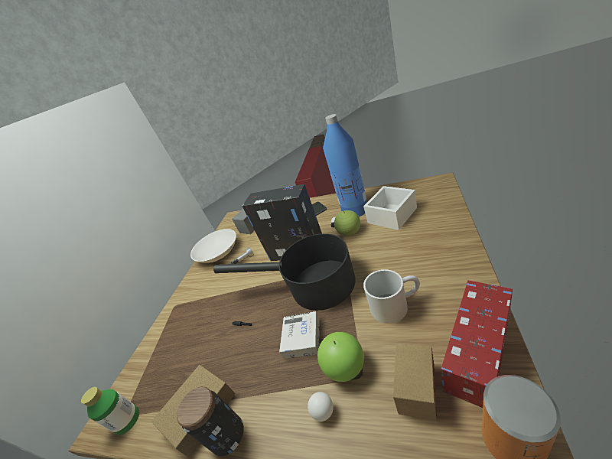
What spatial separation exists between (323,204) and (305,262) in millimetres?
319

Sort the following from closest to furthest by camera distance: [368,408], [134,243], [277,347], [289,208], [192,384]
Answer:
1. [368,408]
2. [192,384]
3. [277,347]
4. [289,208]
5. [134,243]

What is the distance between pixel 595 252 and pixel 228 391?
1.806 metres

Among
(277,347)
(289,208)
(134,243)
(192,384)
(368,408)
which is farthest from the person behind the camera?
(134,243)

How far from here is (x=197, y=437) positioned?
1.510ft

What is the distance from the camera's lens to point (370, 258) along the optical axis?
77.5cm

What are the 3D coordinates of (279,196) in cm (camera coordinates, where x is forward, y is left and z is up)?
(76.2, 6.7, 8.5)

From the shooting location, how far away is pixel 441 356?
527mm

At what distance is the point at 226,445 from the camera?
1.613ft

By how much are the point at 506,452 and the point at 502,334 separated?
15.4 centimetres

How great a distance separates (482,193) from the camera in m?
2.068

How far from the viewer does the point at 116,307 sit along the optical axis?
0.867 metres

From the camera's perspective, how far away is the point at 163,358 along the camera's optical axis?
0.724m

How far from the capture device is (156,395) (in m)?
0.646

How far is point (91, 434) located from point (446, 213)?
3.220ft

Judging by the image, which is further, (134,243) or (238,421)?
(134,243)

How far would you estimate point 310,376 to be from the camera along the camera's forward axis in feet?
1.879

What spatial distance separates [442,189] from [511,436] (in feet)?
2.328

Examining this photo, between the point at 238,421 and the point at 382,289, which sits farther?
the point at 382,289

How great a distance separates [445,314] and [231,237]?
2.351 ft

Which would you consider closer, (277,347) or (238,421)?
(238,421)

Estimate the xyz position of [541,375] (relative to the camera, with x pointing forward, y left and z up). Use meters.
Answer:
(1.129, -0.891, -0.552)

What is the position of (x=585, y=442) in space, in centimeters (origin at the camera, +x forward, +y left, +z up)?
(95.0, -89.1, -67.9)
